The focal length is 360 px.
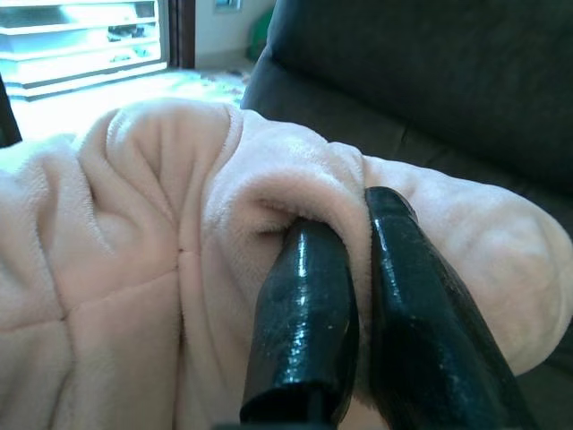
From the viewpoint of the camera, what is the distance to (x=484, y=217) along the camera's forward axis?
0.098 meters

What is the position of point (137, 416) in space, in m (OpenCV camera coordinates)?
(-0.036, 0.050, 0.086)

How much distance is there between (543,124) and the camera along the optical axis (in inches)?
14.87

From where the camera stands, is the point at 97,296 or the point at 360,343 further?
the point at 97,296

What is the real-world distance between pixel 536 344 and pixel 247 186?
75mm

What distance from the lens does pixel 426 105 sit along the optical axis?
1.433ft

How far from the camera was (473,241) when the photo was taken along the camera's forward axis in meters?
0.094

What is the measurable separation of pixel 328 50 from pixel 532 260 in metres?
0.457

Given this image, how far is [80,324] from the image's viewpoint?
0.277 ft

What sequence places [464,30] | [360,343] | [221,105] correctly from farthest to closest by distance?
[464,30]
[221,105]
[360,343]

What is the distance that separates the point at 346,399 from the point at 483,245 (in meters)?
0.059

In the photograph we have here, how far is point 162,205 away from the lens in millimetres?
108

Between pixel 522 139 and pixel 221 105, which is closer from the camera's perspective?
pixel 221 105

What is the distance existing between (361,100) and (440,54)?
0.369ft

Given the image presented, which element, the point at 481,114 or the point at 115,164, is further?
the point at 481,114

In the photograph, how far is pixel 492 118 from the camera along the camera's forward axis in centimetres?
40.1

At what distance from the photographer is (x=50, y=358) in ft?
0.261

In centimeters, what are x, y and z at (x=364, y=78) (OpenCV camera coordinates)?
(10.3, -17.0, 46.7)

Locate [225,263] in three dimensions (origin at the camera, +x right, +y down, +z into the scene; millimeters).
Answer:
(-14, 13, 83)

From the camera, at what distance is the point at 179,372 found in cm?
9.2

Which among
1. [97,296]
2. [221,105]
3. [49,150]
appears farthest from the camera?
[221,105]

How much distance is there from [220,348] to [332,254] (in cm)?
4.3
